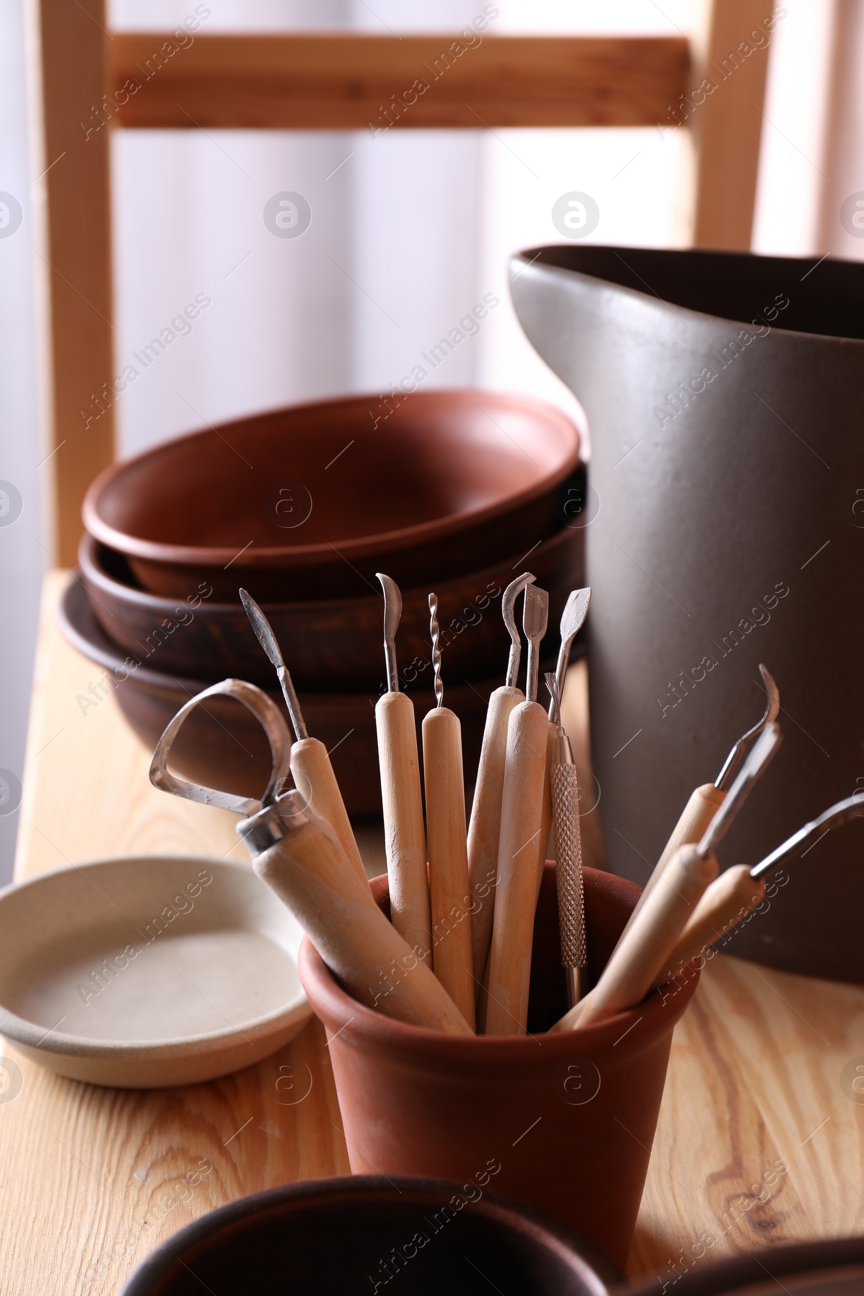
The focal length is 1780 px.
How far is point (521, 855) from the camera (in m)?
0.45
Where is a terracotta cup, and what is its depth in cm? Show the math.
Position in the image: (512, 1084)
Opposite edges: (333, 1068), (660, 1099)
Apparent size = sqrt((660 - 333)**2 + (1099 - 1068)**2) = 328 px
True size ~ 7.7 cm
Distance from the camera = focal length * true size / apparent size = 1780 * 7.7 / 328 = 41.8 cm
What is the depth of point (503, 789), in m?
0.46
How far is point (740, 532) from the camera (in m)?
0.54
